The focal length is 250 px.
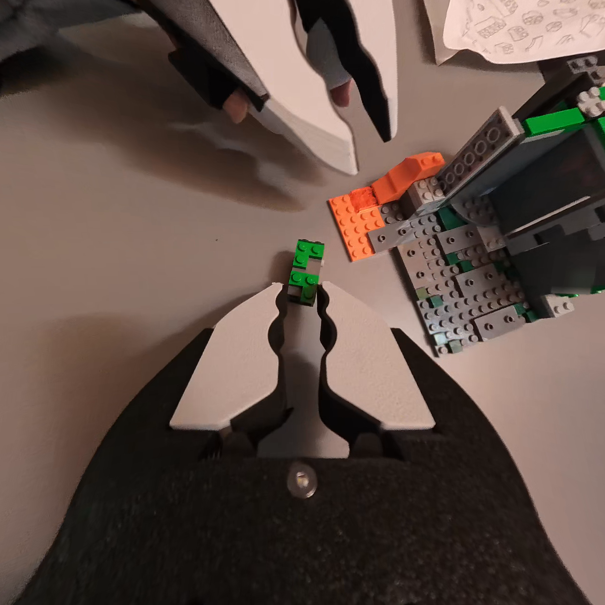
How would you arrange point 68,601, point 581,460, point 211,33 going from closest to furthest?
point 68,601 < point 211,33 < point 581,460

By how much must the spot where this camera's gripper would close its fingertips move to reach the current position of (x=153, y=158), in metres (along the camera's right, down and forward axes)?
(-0.102, -0.090, 0.030)

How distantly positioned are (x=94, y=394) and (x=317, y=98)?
193 millimetres

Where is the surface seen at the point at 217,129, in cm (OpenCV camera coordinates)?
(-6.1, -12.5, 18.4)

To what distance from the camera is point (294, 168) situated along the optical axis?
0.606 feet

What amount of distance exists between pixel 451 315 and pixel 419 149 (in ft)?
0.43

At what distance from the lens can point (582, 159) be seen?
13.3 centimetres

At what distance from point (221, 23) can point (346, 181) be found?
4.50 inches

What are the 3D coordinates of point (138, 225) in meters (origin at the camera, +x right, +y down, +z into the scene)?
(-0.107, -0.050, 0.165)

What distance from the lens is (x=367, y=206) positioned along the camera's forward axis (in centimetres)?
18.0

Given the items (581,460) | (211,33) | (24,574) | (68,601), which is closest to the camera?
(68,601)

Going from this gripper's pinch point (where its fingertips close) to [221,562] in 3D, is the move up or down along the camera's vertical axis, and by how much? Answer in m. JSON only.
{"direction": "down", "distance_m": 0.050}

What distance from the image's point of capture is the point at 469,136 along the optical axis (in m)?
0.21

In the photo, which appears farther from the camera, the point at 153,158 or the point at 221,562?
the point at 153,158

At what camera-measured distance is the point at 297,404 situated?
6.18 inches

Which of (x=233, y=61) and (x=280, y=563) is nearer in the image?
(x=280, y=563)

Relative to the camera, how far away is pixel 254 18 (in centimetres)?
9.4

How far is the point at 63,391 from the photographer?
0.474 feet

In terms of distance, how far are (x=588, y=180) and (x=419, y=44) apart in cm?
18.5

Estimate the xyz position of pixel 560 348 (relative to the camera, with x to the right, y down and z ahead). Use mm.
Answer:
(185, 33, 183)

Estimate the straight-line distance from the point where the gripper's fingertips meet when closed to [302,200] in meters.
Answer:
0.07

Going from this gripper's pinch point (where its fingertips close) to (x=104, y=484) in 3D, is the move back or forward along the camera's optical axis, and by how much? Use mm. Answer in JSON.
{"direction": "back", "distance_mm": 92}

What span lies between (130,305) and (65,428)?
75 mm

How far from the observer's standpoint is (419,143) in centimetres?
20.0

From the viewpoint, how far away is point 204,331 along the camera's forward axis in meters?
0.09

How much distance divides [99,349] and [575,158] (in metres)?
0.29

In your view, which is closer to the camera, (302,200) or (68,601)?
(68,601)
